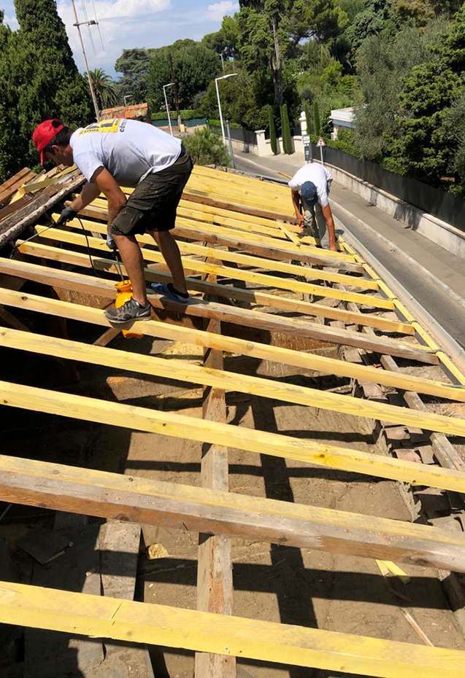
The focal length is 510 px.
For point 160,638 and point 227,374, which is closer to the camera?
point 160,638

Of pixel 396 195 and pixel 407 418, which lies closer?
pixel 407 418

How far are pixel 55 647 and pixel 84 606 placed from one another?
6.10 feet

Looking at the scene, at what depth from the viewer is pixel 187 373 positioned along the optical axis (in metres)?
3.96

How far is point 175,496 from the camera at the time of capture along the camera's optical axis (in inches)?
106

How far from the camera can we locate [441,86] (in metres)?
18.9

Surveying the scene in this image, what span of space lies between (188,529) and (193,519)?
0.09 m

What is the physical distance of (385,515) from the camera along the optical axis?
472 centimetres

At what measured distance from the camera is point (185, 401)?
6.51 m

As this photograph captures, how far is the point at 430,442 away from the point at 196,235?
4.27m

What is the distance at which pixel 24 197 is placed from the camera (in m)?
6.82

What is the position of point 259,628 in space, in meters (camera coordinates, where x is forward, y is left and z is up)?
(2.23, -0.12, -1.27)

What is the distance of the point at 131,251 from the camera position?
407cm

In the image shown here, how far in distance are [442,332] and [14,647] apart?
29.7ft

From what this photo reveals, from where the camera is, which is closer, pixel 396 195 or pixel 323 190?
pixel 323 190

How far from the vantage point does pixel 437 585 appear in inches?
160

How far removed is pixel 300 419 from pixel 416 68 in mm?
19453

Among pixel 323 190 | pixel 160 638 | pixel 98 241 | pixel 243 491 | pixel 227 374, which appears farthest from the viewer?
pixel 323 190

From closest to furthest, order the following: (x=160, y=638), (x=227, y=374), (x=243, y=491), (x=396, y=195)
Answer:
(x=160, y=638) → (x=227, y=374) → (x=243, y=491) → (x=396, y=195)

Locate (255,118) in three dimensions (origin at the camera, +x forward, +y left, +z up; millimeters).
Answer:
(54188, -2412, 23537)

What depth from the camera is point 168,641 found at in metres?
2.13

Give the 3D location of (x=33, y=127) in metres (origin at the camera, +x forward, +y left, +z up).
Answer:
(24.47, 9.56, 10.21)

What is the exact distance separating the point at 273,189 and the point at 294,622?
36.4 feet
